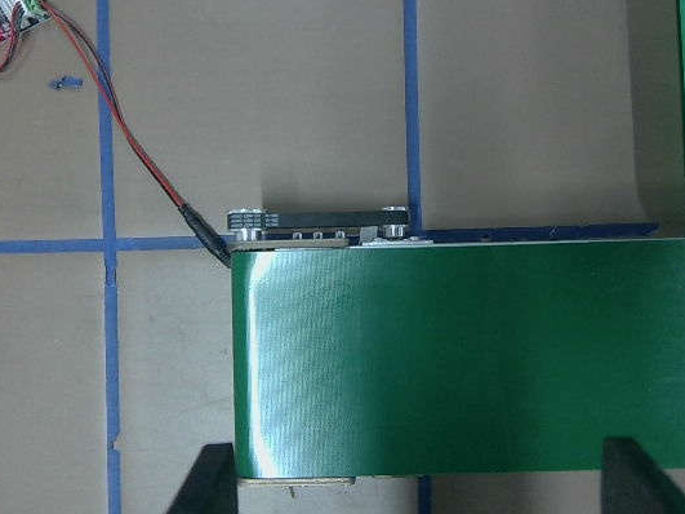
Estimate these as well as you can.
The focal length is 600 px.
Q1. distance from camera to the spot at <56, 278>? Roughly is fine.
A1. It's about 48 centimetres away.

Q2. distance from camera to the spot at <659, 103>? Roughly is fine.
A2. It's about 45 centimetres away.

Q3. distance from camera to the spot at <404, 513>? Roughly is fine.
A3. It's about 47 centimetres away.

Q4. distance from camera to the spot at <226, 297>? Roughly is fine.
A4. It's about 47 centimetres away.

